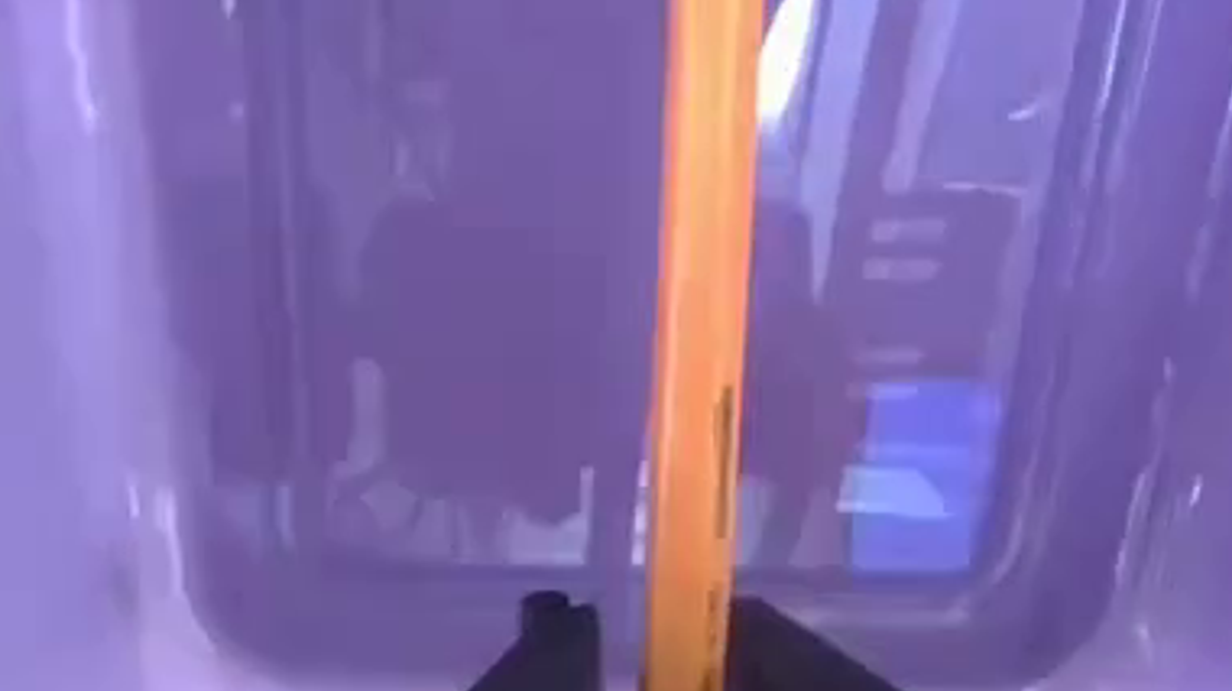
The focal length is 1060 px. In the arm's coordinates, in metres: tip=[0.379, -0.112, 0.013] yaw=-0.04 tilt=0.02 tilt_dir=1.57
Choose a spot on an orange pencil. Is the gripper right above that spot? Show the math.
Orange pencil: at (688, 546)
Spot straight below the gripper: (661, 633)
Gap right in the picture ≈ 0.000 m
Gap up in the picture ≈ 0.019 m
Picture right, in the arm's axes = (cos(yaw), sin(yaw)) = (cos(-0.04), sin(-0.04)) = (0.999, -0.040)
Picture up, in the arm's axes = (-sin(yaw), cos(yaw)) = (0.040, 0.999)
Move = gap right × picture right + gap up × picture up = 0.000 × (0.999, -0.040) + 0.019 × (0.040, 0.999) = (0.001, 0.019) m
Target = tip + move = (0.379, -0.112) + (0.001, 0.019) = (0.380, -0.093) m
Distance to move = √(0.001² + 0.019²) = 0.019 m
Lined up (within 0.02 m)? 0.019 < 0.02, so yes
